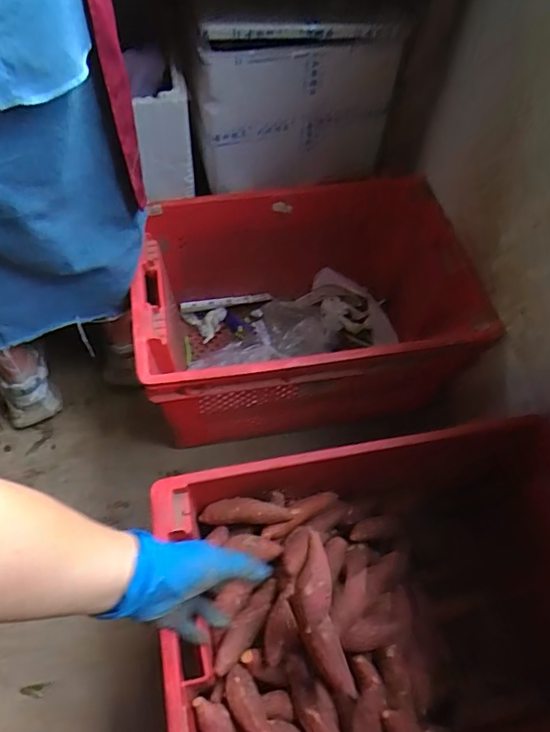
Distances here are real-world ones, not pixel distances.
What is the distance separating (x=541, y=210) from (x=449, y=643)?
689 mm

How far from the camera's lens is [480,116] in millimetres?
988

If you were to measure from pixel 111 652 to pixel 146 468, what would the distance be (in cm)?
33.7

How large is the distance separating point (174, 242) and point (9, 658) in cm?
81.5

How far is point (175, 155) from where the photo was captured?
112.5 centimetres

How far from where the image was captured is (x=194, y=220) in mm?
1100

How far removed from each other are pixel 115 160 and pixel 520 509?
0.825 meters

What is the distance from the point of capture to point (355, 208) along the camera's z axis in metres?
1.176

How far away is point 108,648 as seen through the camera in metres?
0.913

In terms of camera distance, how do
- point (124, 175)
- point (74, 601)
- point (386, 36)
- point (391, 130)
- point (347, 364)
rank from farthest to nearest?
1. point (391, 130)
2. point (386, 36)
3. point (347, 364)
4. point (124, 175)
5. point (74, 601)

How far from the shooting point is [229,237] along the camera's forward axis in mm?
1157

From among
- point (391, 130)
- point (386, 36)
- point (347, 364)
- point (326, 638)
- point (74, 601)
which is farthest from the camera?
point (391, 130)

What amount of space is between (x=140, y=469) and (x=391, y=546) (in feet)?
1.712

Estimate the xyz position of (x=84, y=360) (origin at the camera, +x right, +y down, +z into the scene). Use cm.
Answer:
(-40.6, -1.1, 114.7)

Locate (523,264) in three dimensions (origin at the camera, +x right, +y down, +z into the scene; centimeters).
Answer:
(40.3, -16.5, 87.1)

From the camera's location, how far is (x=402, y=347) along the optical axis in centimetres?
90.5

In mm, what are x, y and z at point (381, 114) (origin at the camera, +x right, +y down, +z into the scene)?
(237, -558, 1192)

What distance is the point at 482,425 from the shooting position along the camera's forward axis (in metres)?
0.836

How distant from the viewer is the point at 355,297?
4.262 feet

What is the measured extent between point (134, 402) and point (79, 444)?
143 mm

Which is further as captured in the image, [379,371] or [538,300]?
[379,371]

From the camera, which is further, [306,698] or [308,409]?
[308,409]
